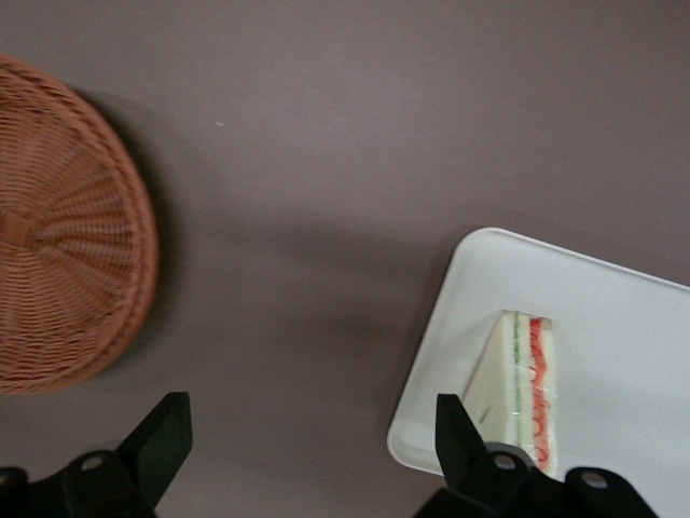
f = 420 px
How far from the camera would you say the tray at x=604, y=357 is?
a. 163.6 cm
b. 82.8 cm
c. 41.9 cm
c
what is distance between the tray at x=604, y=357 and the point at x=449, y=383
a. 139.7 cm
b. 15.8 cm
c. 32.6 cm
d. 67.5 cm
b
What's the camera's distance to the point at x=574, y=127?
a. 63.5 cm
b. 37.1 cm
c. 186.1 cm
d. 108.7 cm
b
Say how far the point at x=639, y=123 is from the point at x=49, y=215.
a. 92.4 cm
b. 54.1 cm
b
Estimate depth: the point at x=511, y=141.
a. 63.4 cm
b. 107.2 cm
c. 37.5 cm
d. 22.2 cm
c
Please estimate how far the point at x=511, y=141 lies from the point at x=574, y=127.
a. 1.6 cm
b. 3.0 cm
c. 5.6 cm
c
Camera-to-point at x=49, y=215 range?
a. 38.4 cm
b. 19.3 cm
a
Could you estimate how far the point at x=307, y=98 is from the camera?
a. 24.3 cm
b. 37.1 cm
b
